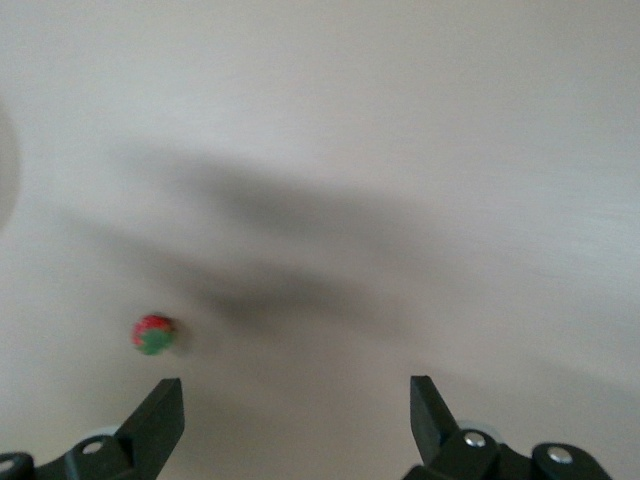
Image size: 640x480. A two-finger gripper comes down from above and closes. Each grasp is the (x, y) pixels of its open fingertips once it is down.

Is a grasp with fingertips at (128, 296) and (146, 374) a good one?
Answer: No

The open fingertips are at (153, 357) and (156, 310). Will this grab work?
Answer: Yes

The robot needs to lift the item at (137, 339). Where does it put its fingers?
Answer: [[145, 303], [169, 363]]

